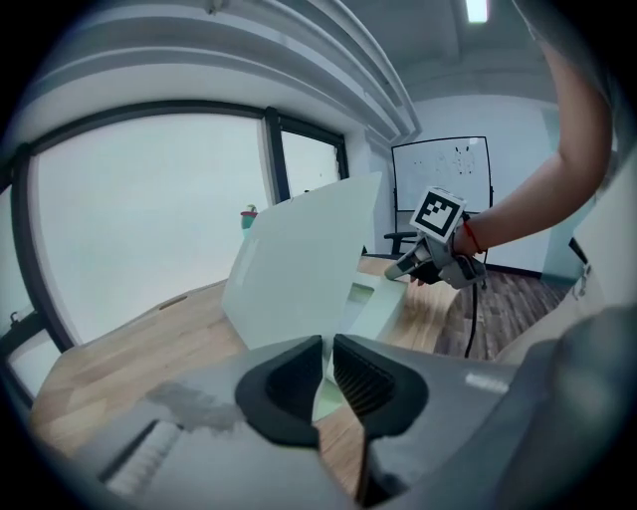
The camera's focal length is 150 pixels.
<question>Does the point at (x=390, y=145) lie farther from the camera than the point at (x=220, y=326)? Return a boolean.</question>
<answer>true</answer>
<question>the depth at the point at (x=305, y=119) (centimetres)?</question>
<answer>100.4</answer>
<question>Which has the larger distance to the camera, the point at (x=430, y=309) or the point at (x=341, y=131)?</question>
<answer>point at (x=341, y=131)</answer>
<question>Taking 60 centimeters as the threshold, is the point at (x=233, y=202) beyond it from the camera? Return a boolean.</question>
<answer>true</answer>
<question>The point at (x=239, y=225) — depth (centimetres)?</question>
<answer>88.5</answer>
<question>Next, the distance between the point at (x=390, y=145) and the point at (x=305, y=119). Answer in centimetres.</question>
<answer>153.8</answer>
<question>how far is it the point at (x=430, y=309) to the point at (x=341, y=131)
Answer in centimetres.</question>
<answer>176.4</answer>
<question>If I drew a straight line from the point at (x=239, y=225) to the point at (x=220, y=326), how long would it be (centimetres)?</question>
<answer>75.7</answer>
